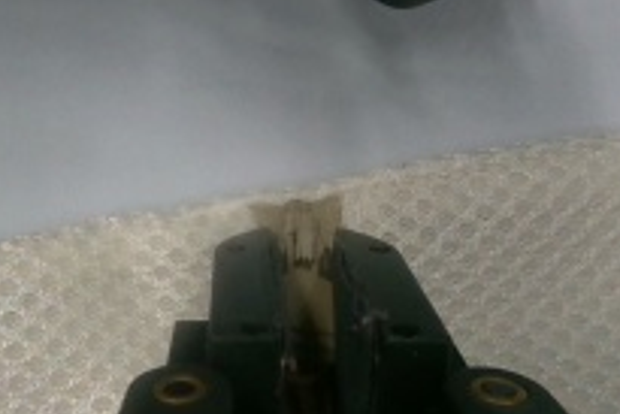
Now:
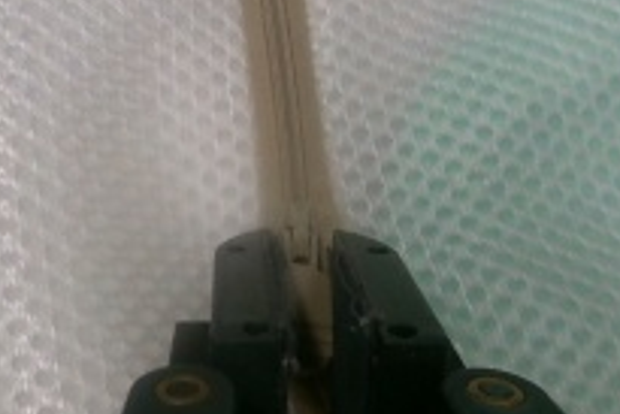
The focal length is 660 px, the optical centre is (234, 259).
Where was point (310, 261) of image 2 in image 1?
moved
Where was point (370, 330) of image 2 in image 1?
on the gripper
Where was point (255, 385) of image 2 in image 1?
on the gripper
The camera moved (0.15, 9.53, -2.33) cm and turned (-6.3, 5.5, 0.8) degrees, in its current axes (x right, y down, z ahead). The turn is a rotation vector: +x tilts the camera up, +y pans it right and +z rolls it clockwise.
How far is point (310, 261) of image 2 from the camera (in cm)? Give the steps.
In image 1: it moved, so can't triangulate
Estimated depth ≈ 10.1 cm
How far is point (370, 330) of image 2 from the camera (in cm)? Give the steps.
In image 1: it moves with the camera, so can't triangulate
Estimated depth ≈ 7.4 cm
